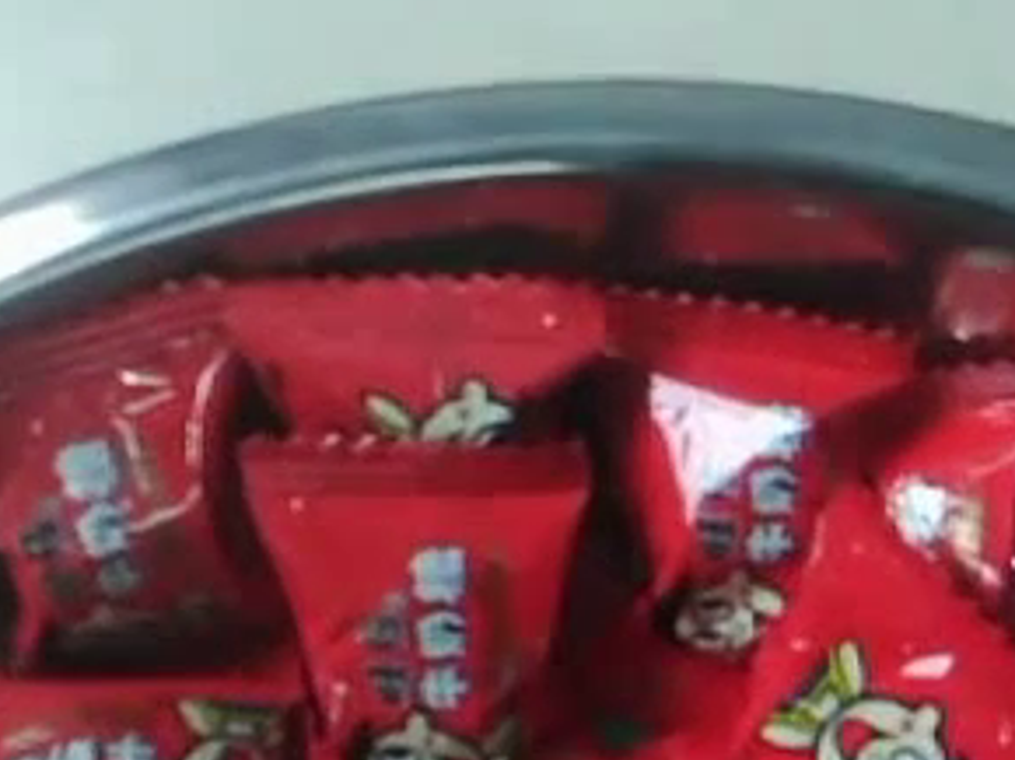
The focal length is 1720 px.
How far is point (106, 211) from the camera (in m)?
0.134
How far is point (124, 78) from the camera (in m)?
0.178
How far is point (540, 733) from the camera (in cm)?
14.4
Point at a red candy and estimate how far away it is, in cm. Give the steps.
Location: (393, 358)
Edges: (250, 360), (589, 360)
Size in the image = 589 - 250 = 339 px
Real size ≈ 2.7 cm
Depth = focal length × real size / size in the image = 1720 × 2.7 / 339 = 13.7 cm
